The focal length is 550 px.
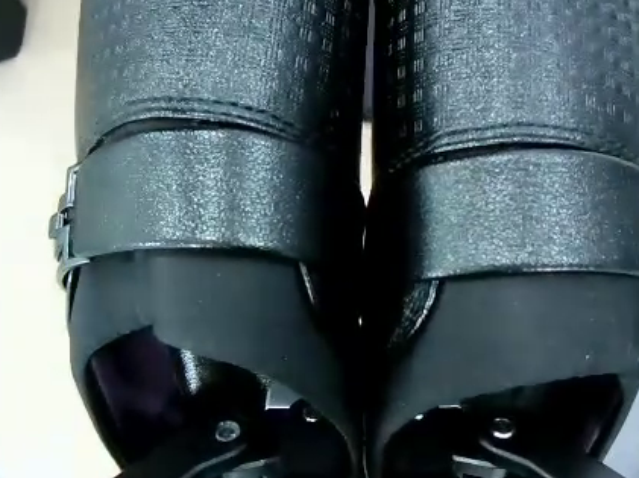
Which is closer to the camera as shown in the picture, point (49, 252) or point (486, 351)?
point (486, 351)

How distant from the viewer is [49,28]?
369 mm

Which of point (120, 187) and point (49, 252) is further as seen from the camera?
point (49, 252)

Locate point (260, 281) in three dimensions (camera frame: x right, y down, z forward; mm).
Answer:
(-10, 8, 97)

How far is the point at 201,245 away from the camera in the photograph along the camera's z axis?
0.093 metres

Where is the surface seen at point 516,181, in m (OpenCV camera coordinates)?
(0.034, -0.010, 0.089)

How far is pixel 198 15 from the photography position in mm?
97

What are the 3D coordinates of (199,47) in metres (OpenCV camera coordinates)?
(-0.023, -0.035, 0.097)

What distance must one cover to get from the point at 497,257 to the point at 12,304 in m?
0.451

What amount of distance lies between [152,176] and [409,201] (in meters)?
0.047

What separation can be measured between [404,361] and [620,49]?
74 mm

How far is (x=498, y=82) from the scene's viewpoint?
0.095 m

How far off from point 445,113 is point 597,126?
0.096ft

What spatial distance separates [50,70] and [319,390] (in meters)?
0.377

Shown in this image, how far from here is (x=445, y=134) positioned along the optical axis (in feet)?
0.327

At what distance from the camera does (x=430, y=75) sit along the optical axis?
0.337ft

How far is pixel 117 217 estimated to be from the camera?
0.096 metres

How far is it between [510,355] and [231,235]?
0.051 metres

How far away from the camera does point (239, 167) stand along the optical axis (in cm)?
9.4

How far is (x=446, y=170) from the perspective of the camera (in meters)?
0.096
